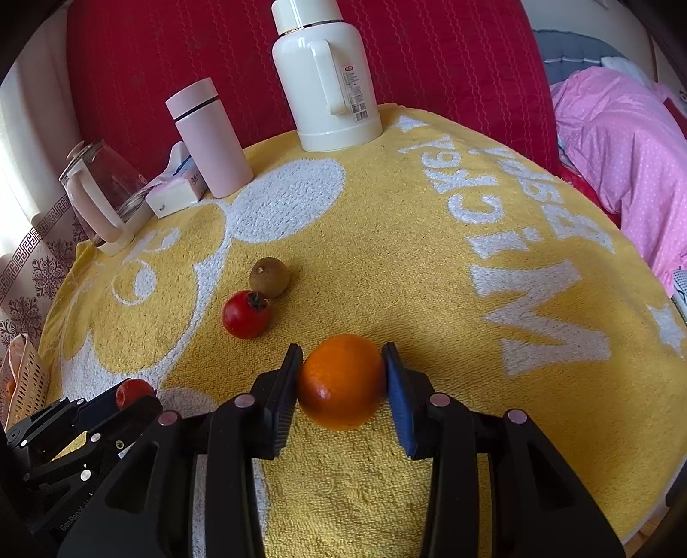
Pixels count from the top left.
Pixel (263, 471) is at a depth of 0.102 meters.
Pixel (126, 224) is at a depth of 0.313 meters.
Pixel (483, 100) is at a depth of 0.604 meters.
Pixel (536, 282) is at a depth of 0.128 meters.
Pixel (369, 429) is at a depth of 0.106 meters.
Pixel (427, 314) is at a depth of 0.138 meters.
